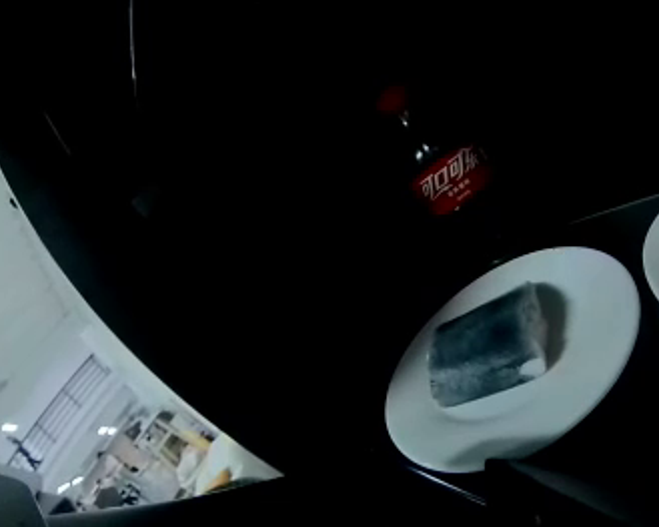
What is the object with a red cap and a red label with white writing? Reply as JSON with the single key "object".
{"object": "cola bottle"}
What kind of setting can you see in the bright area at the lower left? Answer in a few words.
A brightly lit indoor room
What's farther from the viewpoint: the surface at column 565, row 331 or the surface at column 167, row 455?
surface at column 167, row 455
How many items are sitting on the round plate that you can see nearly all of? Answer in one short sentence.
There is one item on that plate.
